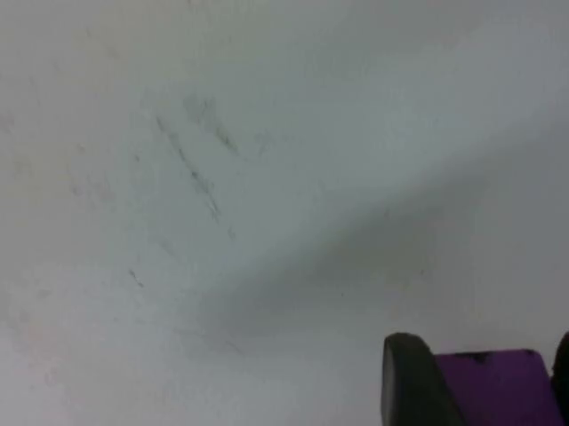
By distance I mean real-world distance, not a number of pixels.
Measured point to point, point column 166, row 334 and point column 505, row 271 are 11 cm apart.
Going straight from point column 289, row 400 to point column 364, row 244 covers 5 cm.
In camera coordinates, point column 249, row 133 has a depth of 16 cm.
